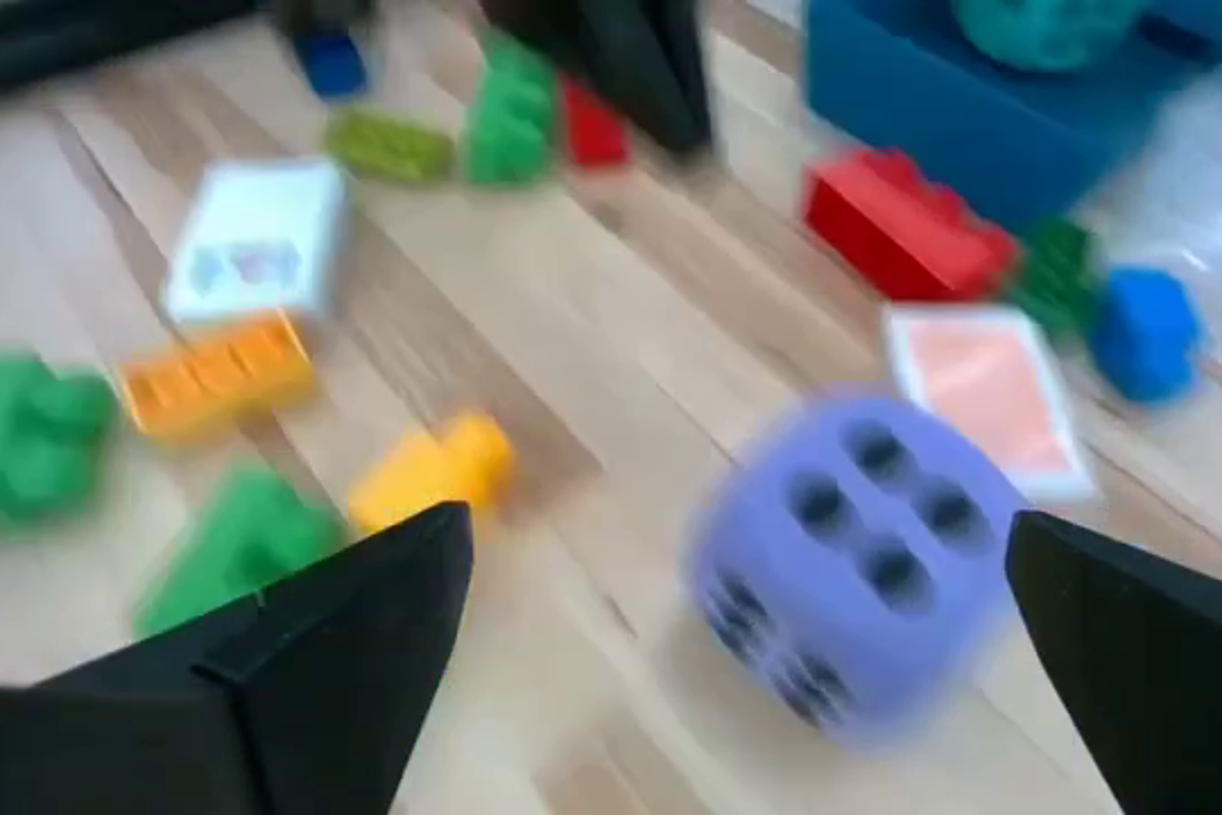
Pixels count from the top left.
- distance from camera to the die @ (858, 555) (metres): 0.20
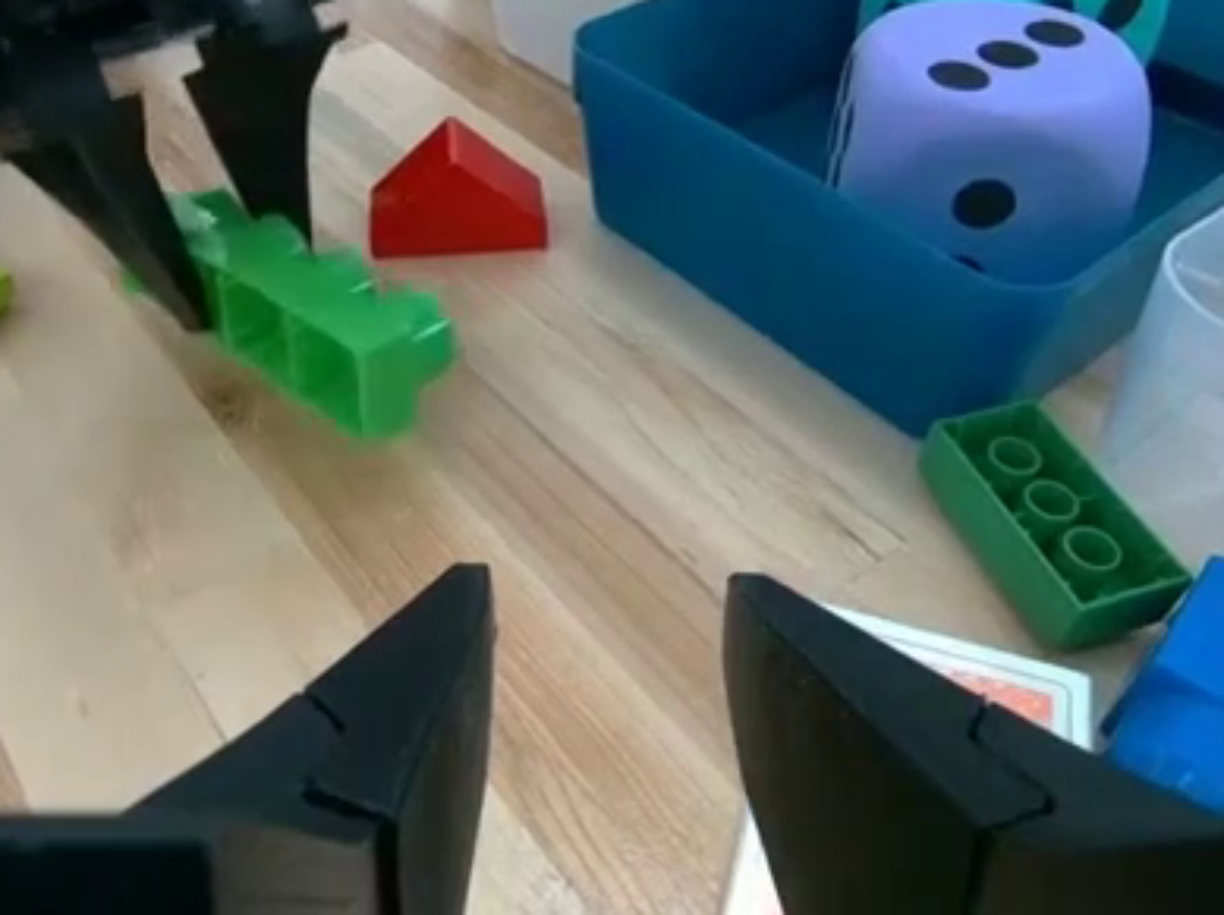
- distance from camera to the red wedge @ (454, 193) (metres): 0.36
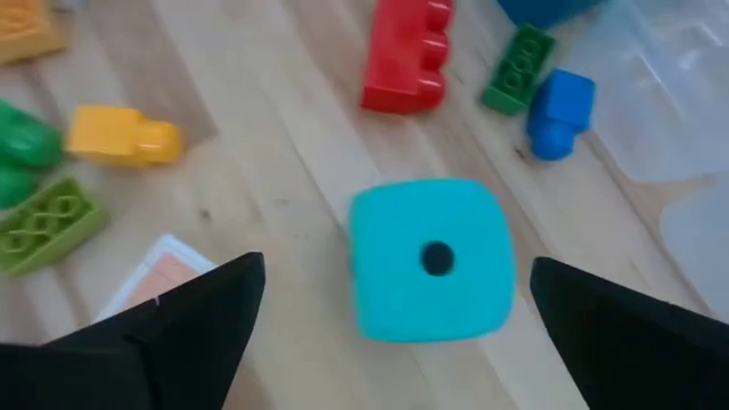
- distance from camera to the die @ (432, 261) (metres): 0.18
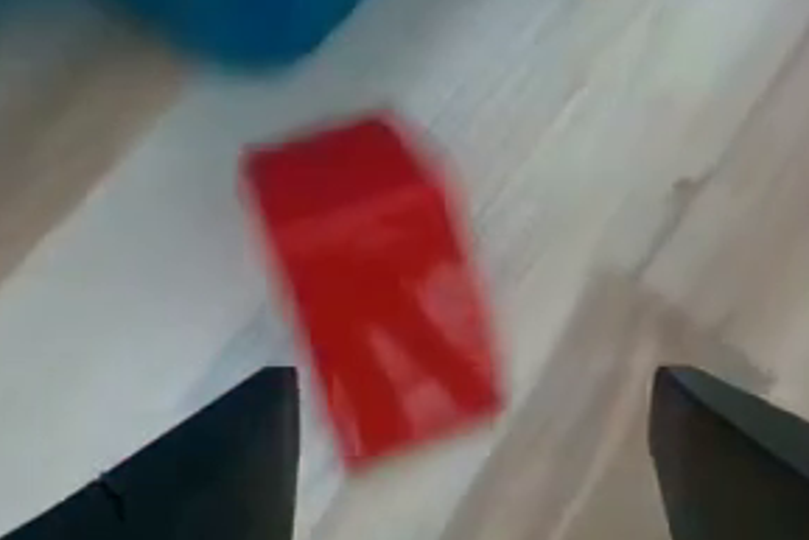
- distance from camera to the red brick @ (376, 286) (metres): 0.15
